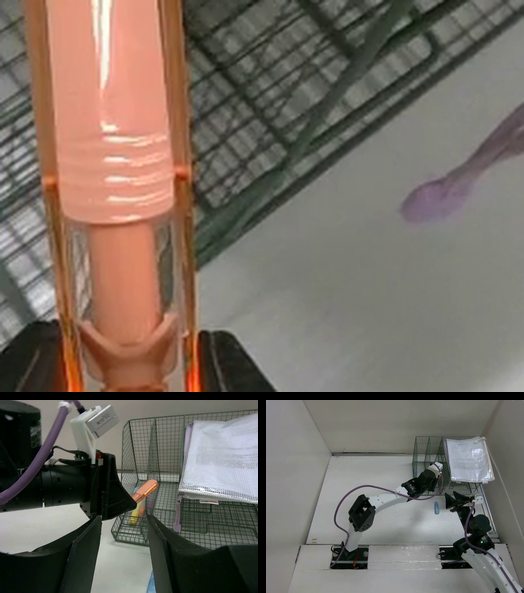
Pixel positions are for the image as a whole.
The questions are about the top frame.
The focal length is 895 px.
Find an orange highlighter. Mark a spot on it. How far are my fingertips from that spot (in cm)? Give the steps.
Where the fingertips would meet: pixel (134, 345), depth ~ 14.9 cm
Orange highlighter: pixel (103, 144), depth ~ 14.1 cm
Forward = object depth - fingertip depth = 14.1 - 14.9 = -0.8 cm
Right of the fingertips ~ -0.5 cm
Down from the fingertips ~ -3.2 cm
Total distance = sqrt(forward**2 + right**2 + down**2) = sqrt((-0.8)**2 + (-0.5)**2 + (-3.2)**2) = 3.3 cm
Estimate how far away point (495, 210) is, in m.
0.361
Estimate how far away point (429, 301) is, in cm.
34.9
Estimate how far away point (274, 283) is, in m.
0.343
